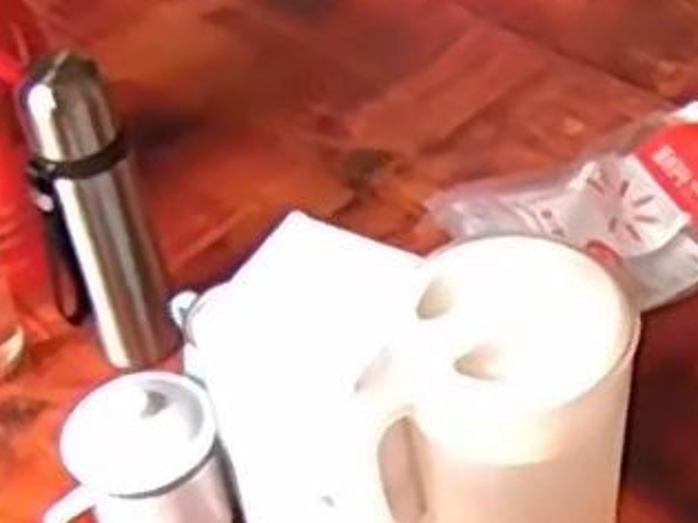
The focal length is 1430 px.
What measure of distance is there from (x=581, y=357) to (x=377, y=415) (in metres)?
0.115

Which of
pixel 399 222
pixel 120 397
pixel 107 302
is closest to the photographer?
pixel 120 397

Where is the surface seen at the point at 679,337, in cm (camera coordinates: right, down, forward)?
(23.7, 5.5, 101.4)

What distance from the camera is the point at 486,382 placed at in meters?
0.720

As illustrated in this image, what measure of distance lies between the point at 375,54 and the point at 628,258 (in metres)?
0.381

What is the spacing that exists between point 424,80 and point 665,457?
0.475 m

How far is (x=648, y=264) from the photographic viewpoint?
105.3cm

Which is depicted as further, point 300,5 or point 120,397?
point 300,5

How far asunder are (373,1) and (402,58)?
125 mm

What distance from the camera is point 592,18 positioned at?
1.358 m

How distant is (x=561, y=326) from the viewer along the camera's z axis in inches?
28.27

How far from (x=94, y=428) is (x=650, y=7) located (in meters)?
0.732

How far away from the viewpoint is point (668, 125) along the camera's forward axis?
1.145m

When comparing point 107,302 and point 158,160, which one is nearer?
point 107,302

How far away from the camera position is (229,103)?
4.223 feet

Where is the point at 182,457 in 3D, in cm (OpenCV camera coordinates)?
(-10.2, 12.1, 88.4)

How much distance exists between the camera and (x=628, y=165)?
3.665 feet

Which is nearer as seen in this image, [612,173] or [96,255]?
[96,255]

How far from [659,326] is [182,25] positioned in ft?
2.012

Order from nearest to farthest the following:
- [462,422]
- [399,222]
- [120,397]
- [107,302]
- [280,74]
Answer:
[462,422]
[120,397]
[107,302]
[399,222]
[280,74]

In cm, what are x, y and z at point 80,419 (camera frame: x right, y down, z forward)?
(-17.0, 10.0, 91.5)

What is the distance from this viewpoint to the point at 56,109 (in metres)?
0.926

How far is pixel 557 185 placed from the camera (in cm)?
109.2
